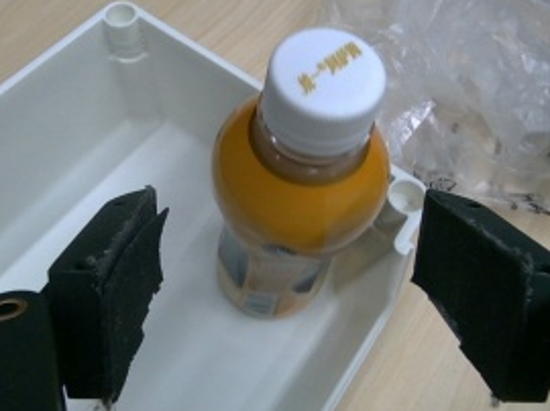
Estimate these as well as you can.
spatial distance the white tray located at (96,127) to the bottle located at (300,155):
19.6 cm
width across the white cap located at (324,88):
2.7 cm
the white tray located at (96,127) z-depth:
27.5 cm
lens-to-white cap located at (324,88) distance:
10.5 cm
